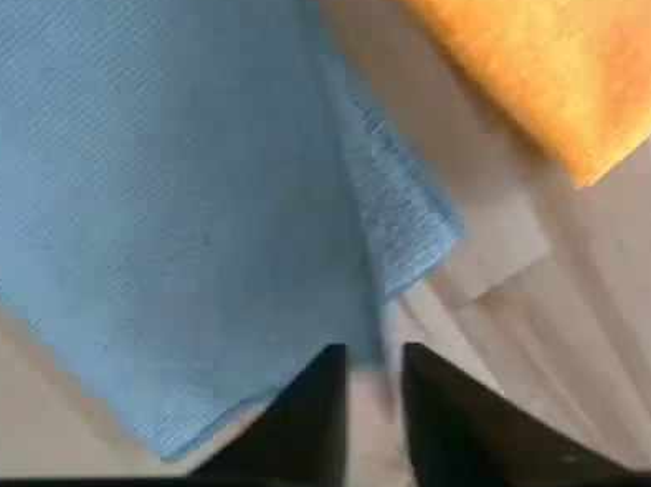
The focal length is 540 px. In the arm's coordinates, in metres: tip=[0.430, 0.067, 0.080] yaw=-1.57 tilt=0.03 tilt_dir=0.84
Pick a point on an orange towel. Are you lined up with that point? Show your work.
Orange towel: pixel (592, 50)
Spot straight below the gripper: (364, 254)
Error right in the image: about 0.064 m
Error up in the image: about 0.064 m
Image right, in the arm's axes = (cos(yaw), sin(yaw)) = (cos(-1.57), sin(-1.57)) = (0.001, -1.000)
Image up, in the arm's axes = (-sin(yaw), cos(yaw)) = (1.000, 0.001)
Move = error right * image right + error up * image up = 0.064 * (0.001, -1.000) + 0.064 * (1.000, 0.001) = (0.064, -0.064) m
Goal = tip + move = (0.430, 0.067) + (0.064, -0.064) = (0.494, 0.003) m
Length of the move = sqrt(0.064^2 + (-0.064)^2) = 0.091 m
Lined up (within 0.02 m)? 0.091 >= 0.02, so no
